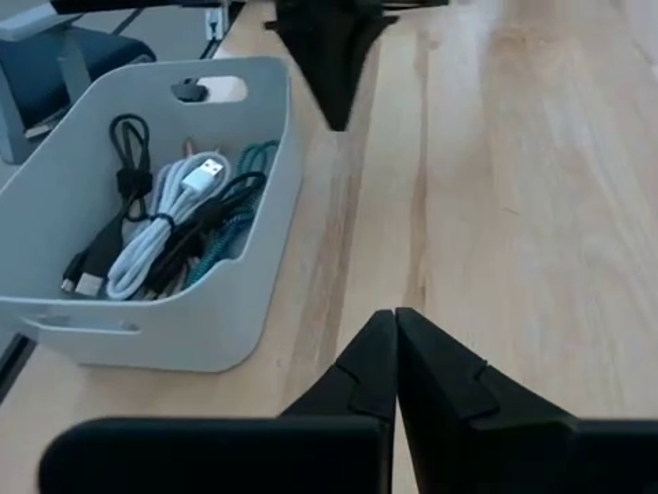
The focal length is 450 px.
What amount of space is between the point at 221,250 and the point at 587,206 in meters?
0.236

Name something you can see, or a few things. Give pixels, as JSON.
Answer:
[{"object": "bin", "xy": [169, 297]}, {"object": "white USB cable", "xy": [189, 185]}]

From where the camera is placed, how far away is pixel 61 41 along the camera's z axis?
3.480 ft

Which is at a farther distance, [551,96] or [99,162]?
[551,96]

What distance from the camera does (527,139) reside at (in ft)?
1.074

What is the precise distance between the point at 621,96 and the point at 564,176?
0.366 feet

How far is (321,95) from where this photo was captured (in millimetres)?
295

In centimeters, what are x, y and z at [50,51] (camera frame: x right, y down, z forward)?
(-65.6, -46.0, 106.3)

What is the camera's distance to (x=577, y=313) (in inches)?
9.18

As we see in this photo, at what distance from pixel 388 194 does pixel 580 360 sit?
6.29 inches

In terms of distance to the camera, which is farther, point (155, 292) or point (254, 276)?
point (155, 292)

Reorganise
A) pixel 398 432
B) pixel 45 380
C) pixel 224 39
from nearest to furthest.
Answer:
pixel 398 432, pixel 45 380, pixel 224 39

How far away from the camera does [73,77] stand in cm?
112.1

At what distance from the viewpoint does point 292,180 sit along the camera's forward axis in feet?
0.995

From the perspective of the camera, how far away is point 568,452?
0.034 metres

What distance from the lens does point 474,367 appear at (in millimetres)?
71

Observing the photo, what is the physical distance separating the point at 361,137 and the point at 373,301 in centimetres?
15.6

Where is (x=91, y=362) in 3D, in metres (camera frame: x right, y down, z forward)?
(-0.135, 0.066, 0.256)
